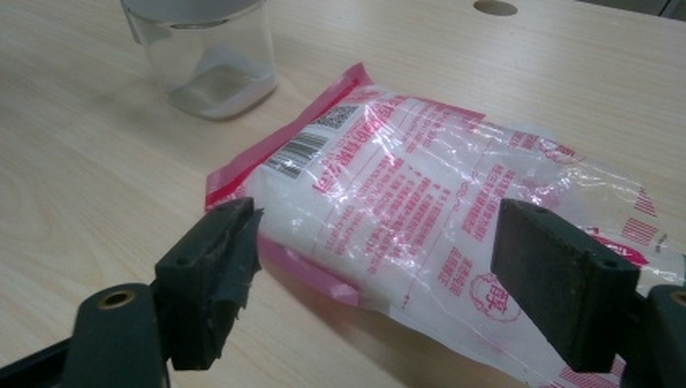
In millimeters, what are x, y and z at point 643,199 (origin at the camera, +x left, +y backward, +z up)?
(-129, -150, -3)

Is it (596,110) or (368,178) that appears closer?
(368,178)

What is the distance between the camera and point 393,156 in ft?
0.560

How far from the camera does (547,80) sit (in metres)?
0.293

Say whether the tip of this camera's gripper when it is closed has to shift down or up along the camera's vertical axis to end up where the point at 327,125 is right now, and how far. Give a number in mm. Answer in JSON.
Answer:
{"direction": "up", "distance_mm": 42}

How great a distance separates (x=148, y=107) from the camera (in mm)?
261

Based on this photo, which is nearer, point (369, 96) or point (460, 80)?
point (369, 96)

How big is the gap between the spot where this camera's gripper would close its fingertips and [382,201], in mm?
41

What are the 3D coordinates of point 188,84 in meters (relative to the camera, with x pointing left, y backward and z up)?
(0.103, -0.236, 0.073)

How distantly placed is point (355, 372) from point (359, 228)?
0.192 ft

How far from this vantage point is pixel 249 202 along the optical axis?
0.318 feet

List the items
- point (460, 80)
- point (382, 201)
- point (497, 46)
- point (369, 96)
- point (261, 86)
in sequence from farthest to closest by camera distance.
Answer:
point (497, 46) > point (460, 80) > point (261, 86) > point (369, 96) > point (382, 201)

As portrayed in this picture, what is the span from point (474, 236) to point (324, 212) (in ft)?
0.210

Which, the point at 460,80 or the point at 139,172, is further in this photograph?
the point at 460,80

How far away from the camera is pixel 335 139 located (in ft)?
0.577

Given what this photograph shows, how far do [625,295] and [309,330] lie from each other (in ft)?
0.389

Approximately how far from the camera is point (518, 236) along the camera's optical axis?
91 mm

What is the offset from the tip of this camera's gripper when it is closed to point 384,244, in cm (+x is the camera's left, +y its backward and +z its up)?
(-0.8, -3.0, -1.4)

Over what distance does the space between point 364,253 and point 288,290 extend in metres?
0.047

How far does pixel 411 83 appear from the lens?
287 millimetres

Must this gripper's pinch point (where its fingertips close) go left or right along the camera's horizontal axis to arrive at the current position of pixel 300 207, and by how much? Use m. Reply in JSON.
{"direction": "left", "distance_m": 0.028}

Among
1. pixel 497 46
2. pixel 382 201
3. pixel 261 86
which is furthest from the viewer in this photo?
pixel 497 46

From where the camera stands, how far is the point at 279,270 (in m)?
0.173

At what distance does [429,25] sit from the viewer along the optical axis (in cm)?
36.0

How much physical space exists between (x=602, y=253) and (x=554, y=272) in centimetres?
1.1

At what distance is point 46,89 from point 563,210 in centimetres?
36.5

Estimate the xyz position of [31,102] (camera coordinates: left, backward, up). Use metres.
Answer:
(0.235, -0.264, 0.069)
